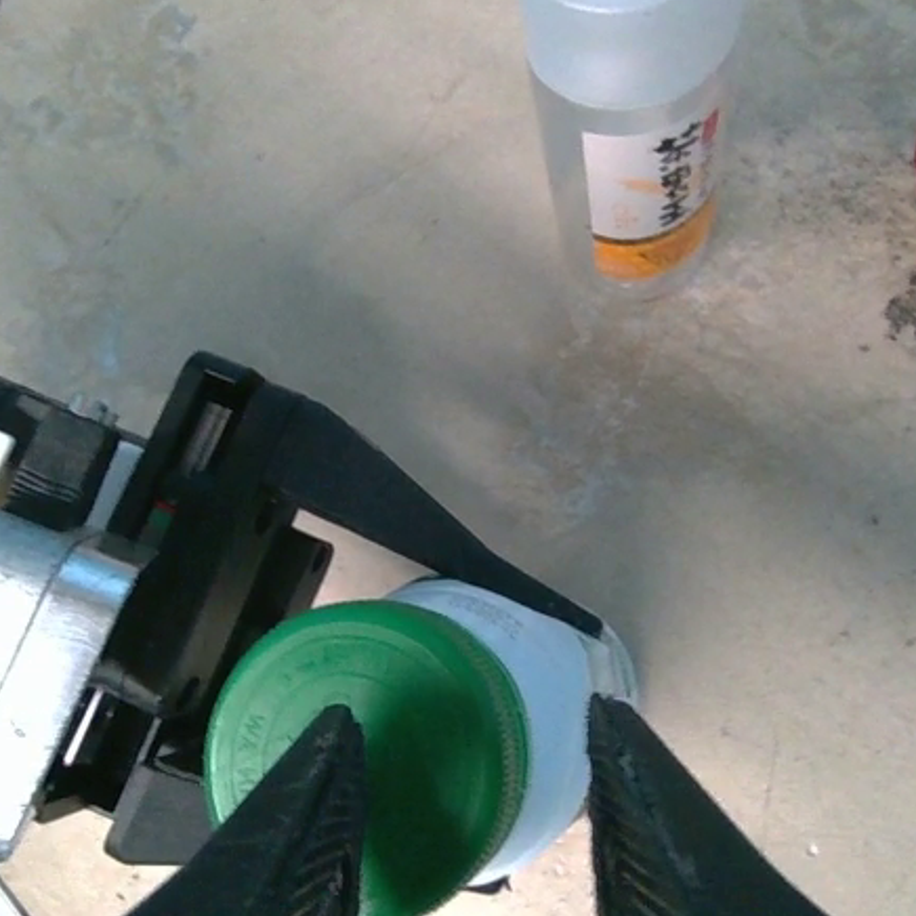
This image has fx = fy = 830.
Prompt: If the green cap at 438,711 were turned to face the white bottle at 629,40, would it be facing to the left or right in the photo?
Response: right

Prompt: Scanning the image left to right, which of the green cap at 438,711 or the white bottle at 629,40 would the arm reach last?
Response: the white bottle

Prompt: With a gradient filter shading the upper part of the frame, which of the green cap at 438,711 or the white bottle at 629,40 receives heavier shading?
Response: the white bottle

